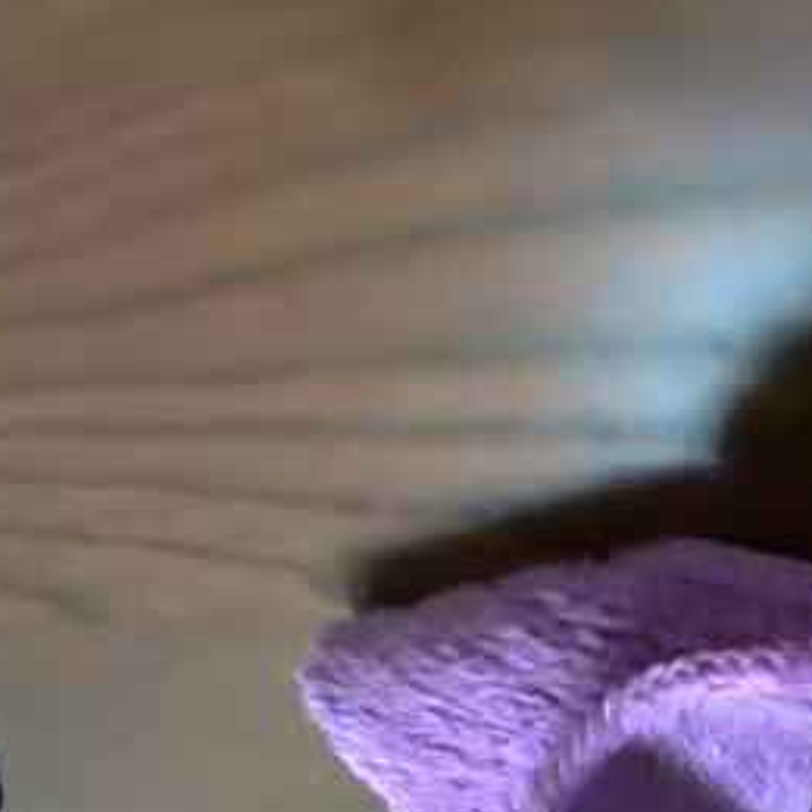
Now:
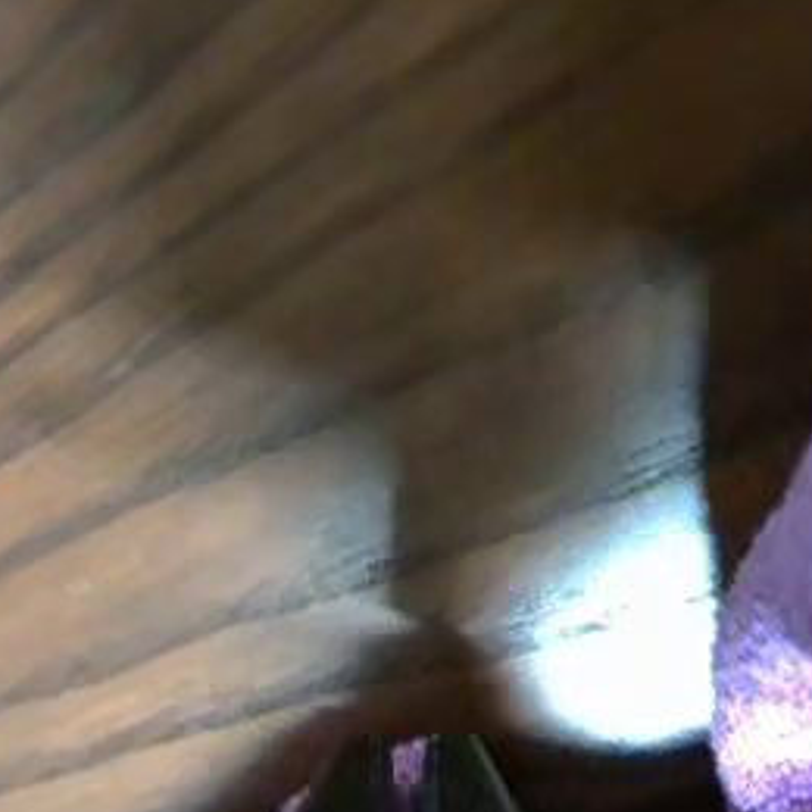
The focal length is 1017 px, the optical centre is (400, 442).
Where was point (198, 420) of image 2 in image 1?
[677, 152]
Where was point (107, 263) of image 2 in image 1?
out of view
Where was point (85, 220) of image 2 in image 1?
out of view
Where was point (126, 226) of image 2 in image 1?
out of view
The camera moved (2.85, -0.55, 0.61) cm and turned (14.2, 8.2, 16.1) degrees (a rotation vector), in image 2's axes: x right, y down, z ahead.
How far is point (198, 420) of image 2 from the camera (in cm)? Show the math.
Match in image 1: (677, 152)
Lens distortion: small
With the camera's turn undone = (677, 152) rotated by (-14.2, -8.2, -16.1) degrees = (468, 372)
Parallax in x = 468 - 198 = 270 px
Pixels from centre = 468 - 400 = 68 px
Depth = (focal length * move right - pixels from centre * move ahead) / parallax = (1017 * 2.85 - 68 * 0.61) / 270 = (2898.45 - 41.48) / 270 = 2856.97 / 270 = 10.6 cm
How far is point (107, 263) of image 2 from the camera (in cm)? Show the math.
Match in image 1: out of view, so can't triangulate
Estimated depth ~ 9.9 cm
